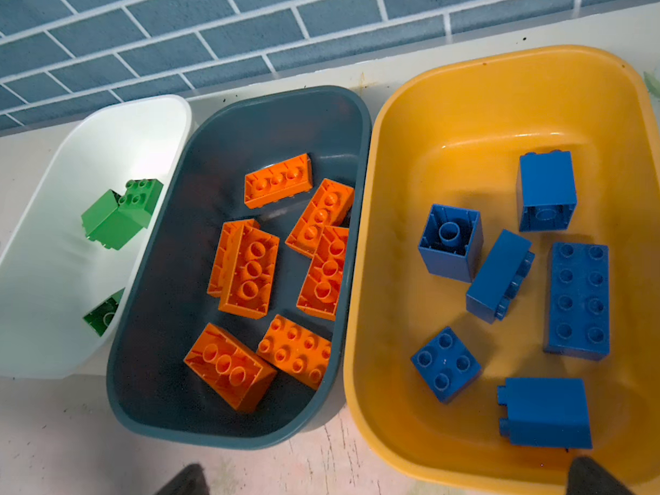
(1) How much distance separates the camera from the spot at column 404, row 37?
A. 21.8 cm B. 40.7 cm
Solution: B
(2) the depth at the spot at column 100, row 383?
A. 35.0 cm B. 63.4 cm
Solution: A
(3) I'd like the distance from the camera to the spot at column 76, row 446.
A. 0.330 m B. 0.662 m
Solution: A
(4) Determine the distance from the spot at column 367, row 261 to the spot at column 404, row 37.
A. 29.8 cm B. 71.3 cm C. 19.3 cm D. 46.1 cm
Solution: A
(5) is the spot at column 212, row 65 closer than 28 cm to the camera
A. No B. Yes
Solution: A
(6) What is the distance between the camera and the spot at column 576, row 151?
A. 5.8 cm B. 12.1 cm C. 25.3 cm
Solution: C
